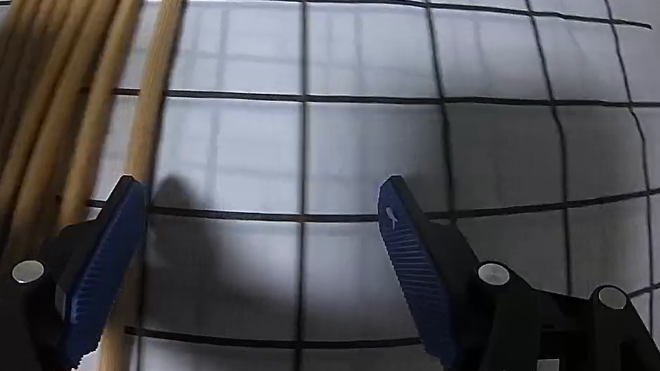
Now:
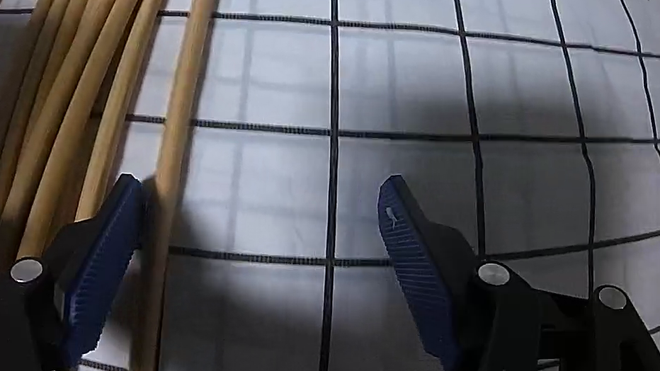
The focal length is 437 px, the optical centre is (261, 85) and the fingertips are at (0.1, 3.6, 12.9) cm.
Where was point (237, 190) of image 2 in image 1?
[215, 152]
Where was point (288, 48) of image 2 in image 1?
[262, 24]
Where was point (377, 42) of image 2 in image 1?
[345, 15]
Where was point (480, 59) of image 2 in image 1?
[446, 29]
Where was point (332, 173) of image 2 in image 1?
[304, 134]
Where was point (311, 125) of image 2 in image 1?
[284, 92]
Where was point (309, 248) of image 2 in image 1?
[284, 204]
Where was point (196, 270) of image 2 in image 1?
[174, 228]
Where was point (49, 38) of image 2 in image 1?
[42, 25]
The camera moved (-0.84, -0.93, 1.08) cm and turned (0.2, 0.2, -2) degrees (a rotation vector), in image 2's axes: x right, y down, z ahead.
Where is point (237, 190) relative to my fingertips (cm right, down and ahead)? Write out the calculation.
In image 1: (215, 152)
Lens distortion: small
With the camera's turn undone = (215, 152) rotated by (-0.2, -0.2, 2) degrees = (211, 152)
Parallax in y = 152 - 190 = -38 px
Pixels from centre = 152 - 85 = 67 px
Depth = (focal length * move down - pixels from centre * move ahead) / parallax = (437 * (-0.93) - 67 * 1.08) / (-38) = (-406.41 - 72.36) / (-38) = -478.77 / (-38) = 12.6 cm
Right of the camera = (x - centre x) * depth / focal length = (237 - 261) * 12.6 / 437 = -0.7 cm
Down from the camera = (y - centre y) * depth / focal length = (190 - 85) * 12.6 / 437 = 3.0 cm
From the fingertips = (right, down, depth) - fingertips = (-0.7, 3.0, 12.6) - (0.1, 3.6, 12.9) = (-0.8, -0.6, -0.3) cm
Is that point where the fingertips would close? yes
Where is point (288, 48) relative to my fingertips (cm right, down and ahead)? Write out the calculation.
In image 1: (262, 24)
Lens distortion: small
With the camera's turn undone = (262, 24) rotated by (-0.2, -0.2, 2) degrees = (263, 26)
Parallax in x = 263 - 288 = -25 px
Pixels from centre = 263 - 261 = 2 px
Depth = (focal length * move right - pixels from centre * move ahead) / parallax = (437 * (-0.84) - 2 * 1.08) / (-25) = (-367.08 - 2.16) / (-25) = -369.24 / (-25) = 14.8 cm
Right of the camera = (x - centre x) * depth / focal length = (288 - 261) * 14.8 / 437 = 0.9 cm
Down from the camera = (y - centre y) * depth / focal length = (48 - 85) * 14.8 / 437 = -1.3 cm
From the fingertips = (right, down, depth) - fingertips = (0.9, -1.3, 14.8) - (0.1, 3.6, 12.9) = (0.8, -4.9, 1.9) cm
Is that point where the fingertips would close? no
